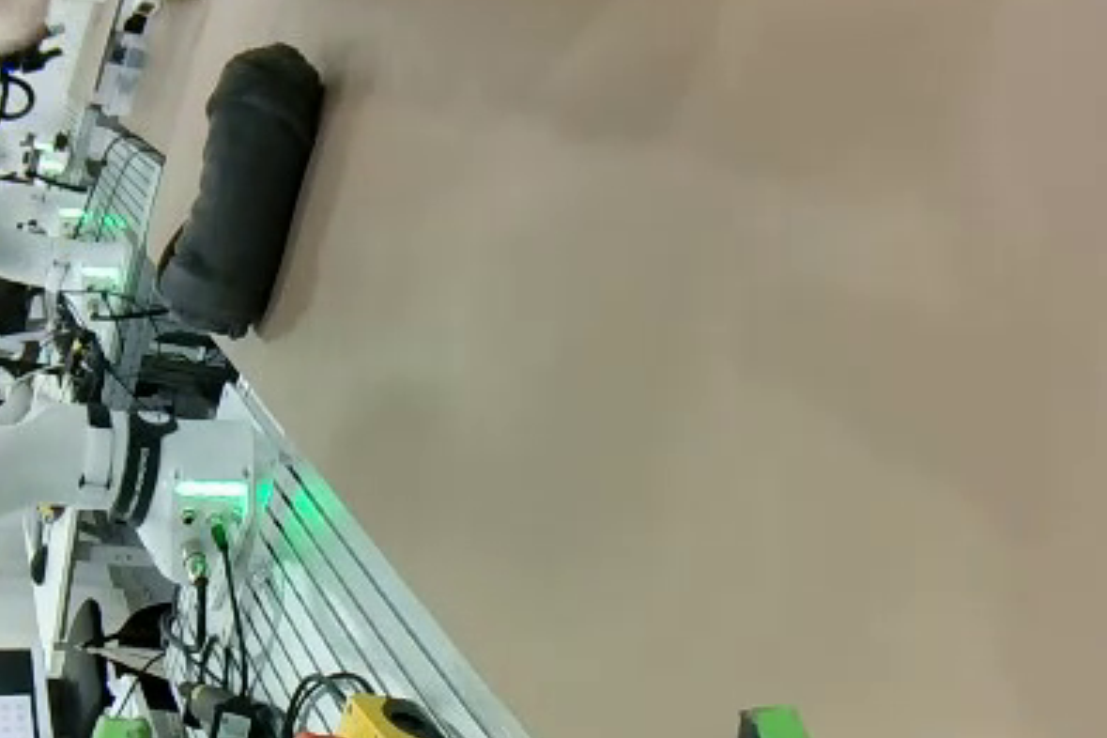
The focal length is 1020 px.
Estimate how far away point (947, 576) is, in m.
0.249
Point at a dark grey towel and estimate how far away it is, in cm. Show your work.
Position in the image: (243, 176)
Edge pixels: (200, 331), (286, 45)
Span in the image = √((286 - 200)² + (331 - 45)²) = 299 px
Real span ≈ 21.7 cm
Depth = focal length · real span / span in the image = 1020 · 21.7 / 299 = 74.0 cm
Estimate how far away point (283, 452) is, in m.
1.044
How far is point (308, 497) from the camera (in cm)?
97.6
